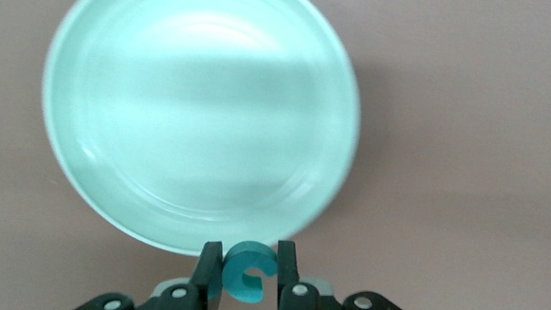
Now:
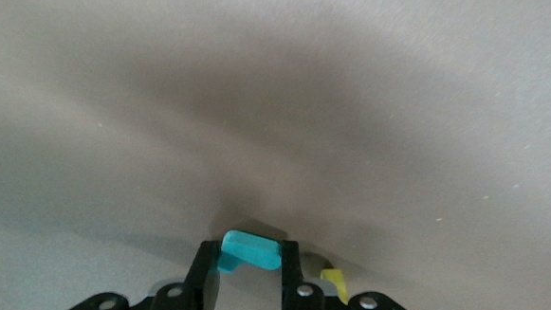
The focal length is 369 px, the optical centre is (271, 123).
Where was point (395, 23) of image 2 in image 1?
out of view
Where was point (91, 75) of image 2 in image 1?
[523, 184]
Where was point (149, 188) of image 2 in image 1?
out of view
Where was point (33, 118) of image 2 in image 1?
[495, 214]
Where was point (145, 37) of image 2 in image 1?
[548, 158]
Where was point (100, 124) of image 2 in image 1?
[529, 205]
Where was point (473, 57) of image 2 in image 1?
out of view
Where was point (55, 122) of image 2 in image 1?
[506, 213]
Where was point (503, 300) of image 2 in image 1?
out of view
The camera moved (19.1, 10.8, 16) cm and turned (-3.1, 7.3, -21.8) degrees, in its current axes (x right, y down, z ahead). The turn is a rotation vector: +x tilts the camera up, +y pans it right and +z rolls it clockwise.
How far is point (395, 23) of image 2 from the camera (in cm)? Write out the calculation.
In image 1: out of view, so can't triangulate
Depth by eye: about 12.9 cm
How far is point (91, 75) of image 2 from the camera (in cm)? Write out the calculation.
In image 1: (523, 184)
Lens distortion: small
Without the rotation = (523, 184) rotated by (3.1, -7.3, 21.8) degrees = (425, 234)
Disparity in x = 425 - 91 = 334 px
Pixels from centre = 425 - 271 = 154 px
Depth = (focal length * move right - pixels from centre * move ahead) / disparity = (369 * 19.1 - 154 * 16) / 334 = (7047.9 - 2464) / 334 = 4583.9 / 334 = 13.7 cm
